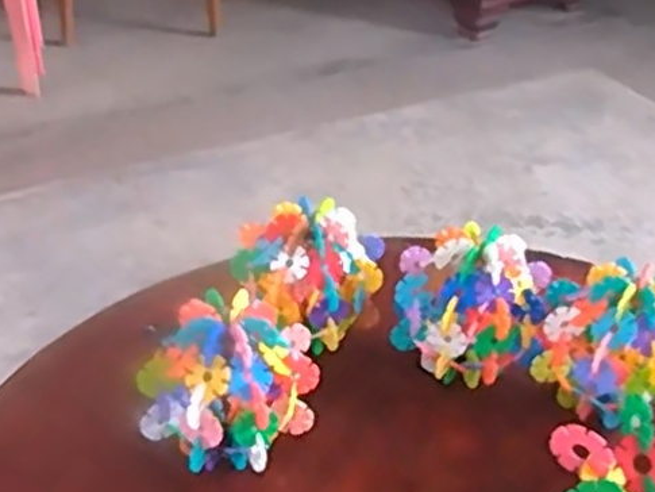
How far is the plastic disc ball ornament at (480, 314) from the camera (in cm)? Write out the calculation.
Edges: (472, 221), (472, 388)
Real span: about 13.4 cm
Span in pixels = 388 - 221 = 167 px
Focal length: about 890 px
Distance from the camera = focal length * real span / span in pixels = 890 * 13.4 / 167 = 71.4 cm
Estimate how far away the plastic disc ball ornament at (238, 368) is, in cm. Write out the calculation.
Edges: (241, 287), (241, 469)
Real span: about 13.0 cm
Span in pixels = 469 - 287 = 182 px
Distance from the camera = focal length * real span / span in pixels = 890 * 13.0 / 182 = 63.6 cm
